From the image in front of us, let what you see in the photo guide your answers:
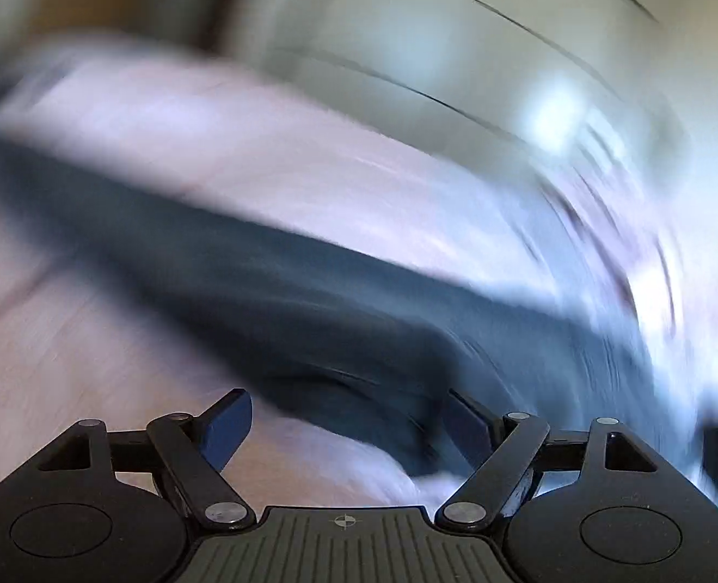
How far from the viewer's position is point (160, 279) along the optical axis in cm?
22.1

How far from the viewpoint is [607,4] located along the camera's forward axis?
1.722 meters

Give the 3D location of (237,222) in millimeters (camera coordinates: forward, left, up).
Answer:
(328, 102, 59)

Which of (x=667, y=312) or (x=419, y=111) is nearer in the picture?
(x=667, y=312)

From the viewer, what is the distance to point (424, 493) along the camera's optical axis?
0.553 feet

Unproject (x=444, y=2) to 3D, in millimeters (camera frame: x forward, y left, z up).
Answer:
(1852, -495, 1648)

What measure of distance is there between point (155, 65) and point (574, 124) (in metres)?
2.257

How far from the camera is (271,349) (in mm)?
212

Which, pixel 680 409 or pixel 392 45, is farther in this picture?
pixel 392 45

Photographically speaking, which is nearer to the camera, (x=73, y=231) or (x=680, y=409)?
(x=73, y=231)

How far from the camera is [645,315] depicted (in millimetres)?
620

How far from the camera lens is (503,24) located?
1.881 metres

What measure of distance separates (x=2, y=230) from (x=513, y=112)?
2444 mm

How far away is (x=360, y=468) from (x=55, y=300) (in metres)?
0.174

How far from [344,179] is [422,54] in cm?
187.0

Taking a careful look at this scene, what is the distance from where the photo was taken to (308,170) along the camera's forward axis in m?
0.556

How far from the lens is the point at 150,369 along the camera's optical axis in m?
0.165

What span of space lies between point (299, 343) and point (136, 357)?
90mm

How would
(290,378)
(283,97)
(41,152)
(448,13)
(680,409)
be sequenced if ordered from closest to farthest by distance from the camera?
(290,378)
(41,152)
(680,409)
(283,97)
(448,13)

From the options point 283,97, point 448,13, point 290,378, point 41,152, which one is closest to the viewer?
point 290,378

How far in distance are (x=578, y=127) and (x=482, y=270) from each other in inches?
87.62

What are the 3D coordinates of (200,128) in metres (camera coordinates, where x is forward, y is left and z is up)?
(0.549, 0.239, 0.248)

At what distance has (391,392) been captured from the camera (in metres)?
0.218
